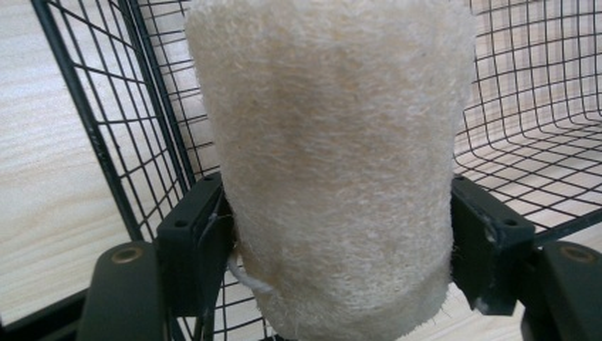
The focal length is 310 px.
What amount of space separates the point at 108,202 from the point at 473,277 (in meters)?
0.153

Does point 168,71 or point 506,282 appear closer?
point 506,282

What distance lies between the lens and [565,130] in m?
0.208

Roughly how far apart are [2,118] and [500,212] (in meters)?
0.187

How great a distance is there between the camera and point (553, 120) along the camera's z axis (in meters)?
0.204

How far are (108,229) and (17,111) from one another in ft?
0.208

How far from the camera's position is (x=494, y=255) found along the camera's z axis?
6.6 cm

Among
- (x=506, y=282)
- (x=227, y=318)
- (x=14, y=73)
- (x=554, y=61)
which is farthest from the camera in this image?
(x=554, y=61)

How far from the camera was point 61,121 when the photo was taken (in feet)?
0.448

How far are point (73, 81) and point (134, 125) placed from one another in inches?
3.33

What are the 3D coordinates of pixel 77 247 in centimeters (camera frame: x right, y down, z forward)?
(-10.8, 3.7, 14.7)

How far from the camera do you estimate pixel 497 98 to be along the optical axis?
0.190 m

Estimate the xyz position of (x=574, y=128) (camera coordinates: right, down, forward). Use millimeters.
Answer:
(187, -29, 210)

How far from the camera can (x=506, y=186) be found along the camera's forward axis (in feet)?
0.672

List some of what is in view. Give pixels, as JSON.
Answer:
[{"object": "pale loofah sponge", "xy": [330, 162]}]

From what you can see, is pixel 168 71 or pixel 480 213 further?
pixel 168 71

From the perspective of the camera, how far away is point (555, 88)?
0.200m

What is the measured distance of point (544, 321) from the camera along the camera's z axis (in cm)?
6.1
